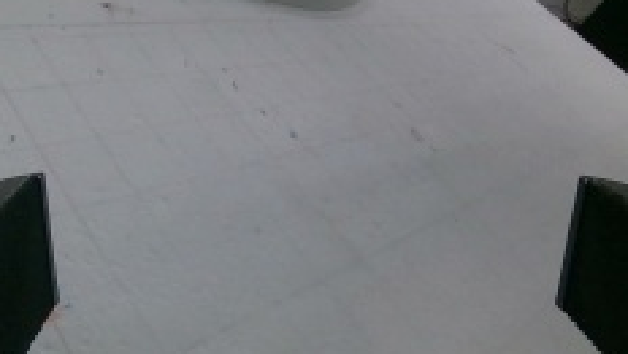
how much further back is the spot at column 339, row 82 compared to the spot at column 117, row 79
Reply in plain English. About 0.079 metres further away.
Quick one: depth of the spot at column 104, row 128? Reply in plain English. It's about 0.178 metres away.
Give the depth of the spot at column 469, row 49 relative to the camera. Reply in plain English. It's about 0.398 metres away.
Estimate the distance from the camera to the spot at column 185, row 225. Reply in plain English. It's roughly 0.168 metres from the lens.
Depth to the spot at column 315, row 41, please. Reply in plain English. 0.293 metres from the camera.
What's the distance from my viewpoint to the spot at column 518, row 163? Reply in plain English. 0.310 metres, roughly.
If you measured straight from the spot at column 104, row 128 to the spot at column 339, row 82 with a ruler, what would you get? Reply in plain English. roughly 0.128 metres
